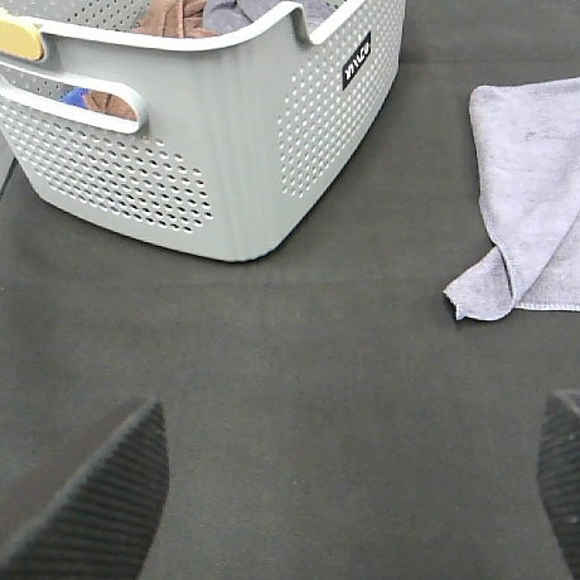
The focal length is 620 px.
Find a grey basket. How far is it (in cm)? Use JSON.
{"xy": [222, 151], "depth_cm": 39.6}
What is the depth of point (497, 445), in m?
0.391
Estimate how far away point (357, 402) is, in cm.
41.0
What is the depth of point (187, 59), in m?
0.340
